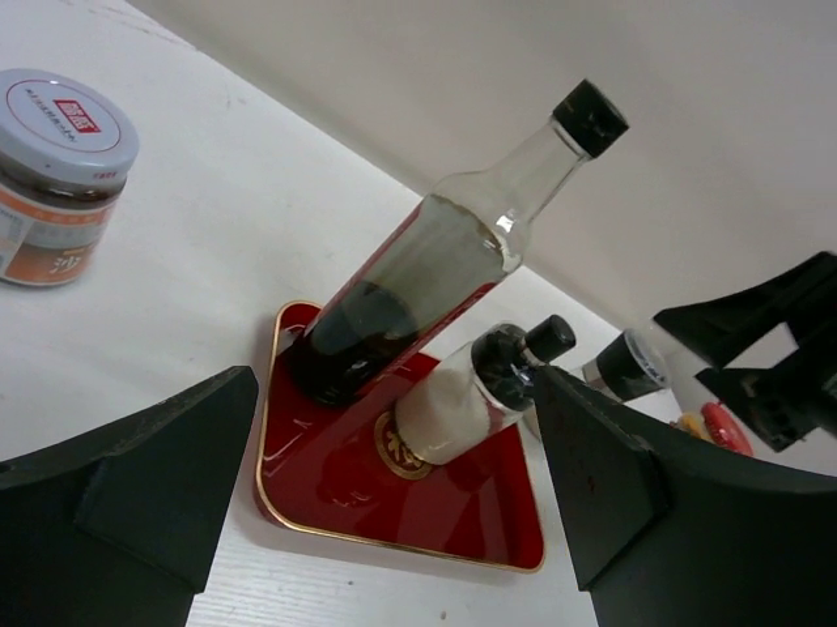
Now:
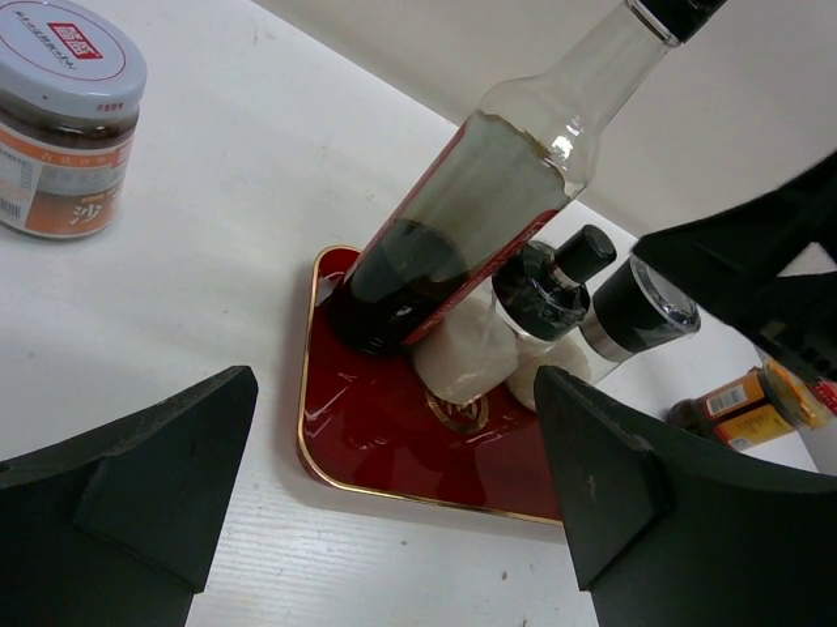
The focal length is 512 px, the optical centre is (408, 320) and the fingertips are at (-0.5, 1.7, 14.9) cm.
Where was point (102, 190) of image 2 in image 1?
[84, 244]
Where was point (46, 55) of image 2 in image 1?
[50, 128]
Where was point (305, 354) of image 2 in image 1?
[265, 400]
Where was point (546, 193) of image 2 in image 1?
[486, 269]
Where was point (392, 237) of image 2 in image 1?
[352, 297]
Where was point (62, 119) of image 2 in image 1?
[57, 183]
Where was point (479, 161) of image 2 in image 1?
[431, 236]
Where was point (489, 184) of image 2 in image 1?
[439, 257]
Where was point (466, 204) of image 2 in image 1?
[419, 272]
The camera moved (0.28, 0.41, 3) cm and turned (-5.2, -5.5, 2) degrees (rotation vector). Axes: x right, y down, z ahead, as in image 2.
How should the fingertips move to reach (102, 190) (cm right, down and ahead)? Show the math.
Same point in image 1: (84, 244)
Lens distortion: small
Without the rotation = (84, 244) rotated by (5.2, 5.5, -2) degrees = (141, 211)
Disparity in x = 141 - 102 = 39 px
Pixels from centre = 141 - 408 = -267 px
Depth = (focal length * move right - pixels from centre * move ahead) / disparity = (512 * 0.28 - (-267) * 3) / 39 = (143.36 - (-801)) / 39 = 944.36 / 39 = 24.2 cm
Right of the camera: about -14.7 cm
Down from the camera: about -6.3 cm
From the fingertips = (right, down, depth) - fingertips = (-14.7, -6.3, 24.2) - (-0.5, 1.7, 14.9) = (-14.2, -8.0, 9.3) cm
Between the fingers? no
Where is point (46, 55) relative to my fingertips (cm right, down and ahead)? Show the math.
Same point in image 1: (50, 128)
Lens distortion: small
Without the rotation = (50, 128) rotated by (5.2, 5.5, -2) degrees = (101, 98)
Disparity in x = 101 - 46 = 55 px
Pixels from centre = 101 - 408 = -307 px
Depth = (focal length * move right - pixels from centre * move ahead) / disparity = (512 * 0.28 - (-307) * 3) / 55 = (143.36 - (-921)) / 55 = 1064.36 / 55 = 19.4 cm
Right of the camera: about -14.0 cm
Down from the camera: about -10.2 cm
From the fingertips = (right, down, depth) - fingertips = (-14.0, -10.2, 19.4) - (-0.5, 1.7, 14.9) = (-13.5, -11.9, 4.5) cm
Between the fingers? no
